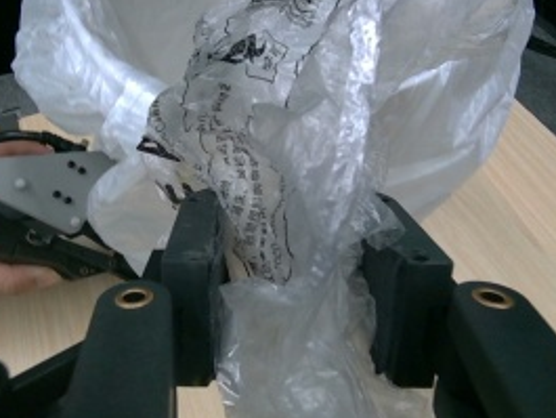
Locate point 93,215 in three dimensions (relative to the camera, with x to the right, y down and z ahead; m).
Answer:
(-0.095, 0.003, 0.229)

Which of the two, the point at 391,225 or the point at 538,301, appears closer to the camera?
the point at 391,225

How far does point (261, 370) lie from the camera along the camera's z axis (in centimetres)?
8.9

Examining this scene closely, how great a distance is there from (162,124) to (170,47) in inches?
9.10

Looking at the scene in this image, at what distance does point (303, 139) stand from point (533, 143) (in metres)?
0.485

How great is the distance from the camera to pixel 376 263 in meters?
0.085

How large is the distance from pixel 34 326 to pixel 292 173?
1.114 feet

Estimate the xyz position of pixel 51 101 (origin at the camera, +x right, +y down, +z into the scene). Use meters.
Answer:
(-0.099, -0.047, 0.191)

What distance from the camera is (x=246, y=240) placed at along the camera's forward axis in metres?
0.094

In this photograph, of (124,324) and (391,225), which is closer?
(124,324)

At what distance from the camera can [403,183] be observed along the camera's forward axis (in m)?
0.219

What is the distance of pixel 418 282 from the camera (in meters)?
0.077

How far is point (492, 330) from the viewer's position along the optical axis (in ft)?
0.218

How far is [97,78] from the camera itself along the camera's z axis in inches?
6.70

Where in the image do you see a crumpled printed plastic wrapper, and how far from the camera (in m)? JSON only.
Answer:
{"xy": [263, 183], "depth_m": 0.093}

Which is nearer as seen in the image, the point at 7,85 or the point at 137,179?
the point at 137,179

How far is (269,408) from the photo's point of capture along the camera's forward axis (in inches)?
3.56

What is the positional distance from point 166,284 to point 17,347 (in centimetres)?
33.6
